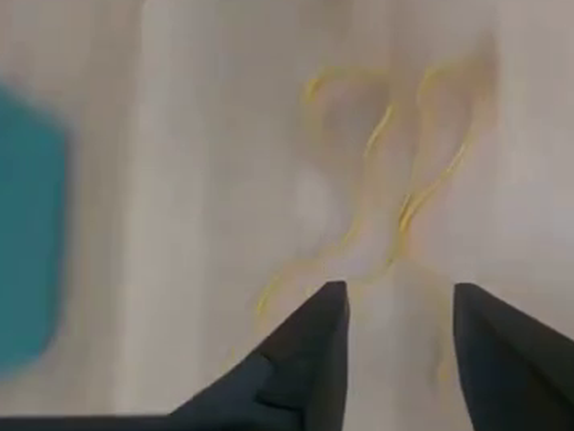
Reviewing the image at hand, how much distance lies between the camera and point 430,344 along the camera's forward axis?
211 mm

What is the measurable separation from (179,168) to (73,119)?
7.8 cm

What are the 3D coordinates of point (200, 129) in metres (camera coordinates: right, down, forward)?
(-0.043, -0.044, 0.273)

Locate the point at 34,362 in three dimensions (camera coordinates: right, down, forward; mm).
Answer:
(-130, 77, 286)

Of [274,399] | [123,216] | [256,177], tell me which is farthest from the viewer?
[123,216]

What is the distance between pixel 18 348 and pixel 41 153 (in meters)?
0.098

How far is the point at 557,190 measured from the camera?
20.0 cm

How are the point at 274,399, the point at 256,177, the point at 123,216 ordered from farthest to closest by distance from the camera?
the point at 123,216
the point at 256,177
the point at 274,399

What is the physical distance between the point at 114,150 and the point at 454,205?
0.182m

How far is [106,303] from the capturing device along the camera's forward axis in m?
0.277

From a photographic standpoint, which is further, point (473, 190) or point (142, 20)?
point (142, 20)

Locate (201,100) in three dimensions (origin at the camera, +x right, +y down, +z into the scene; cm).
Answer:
(-4.3, -5.9, 27.5)

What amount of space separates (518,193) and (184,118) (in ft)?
0.556

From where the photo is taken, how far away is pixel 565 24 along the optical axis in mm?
210

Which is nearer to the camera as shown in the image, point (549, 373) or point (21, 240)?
point (549, 373)

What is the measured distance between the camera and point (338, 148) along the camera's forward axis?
241 millimetres

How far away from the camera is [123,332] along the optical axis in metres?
0.271

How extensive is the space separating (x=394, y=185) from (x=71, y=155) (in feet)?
0.600

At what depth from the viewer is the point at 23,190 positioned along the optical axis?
0.272 metres

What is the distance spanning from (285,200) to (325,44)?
3.09 inches

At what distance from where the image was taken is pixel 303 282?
238mm

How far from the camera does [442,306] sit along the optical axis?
211 millimetres

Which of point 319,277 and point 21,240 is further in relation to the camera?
point 21,240
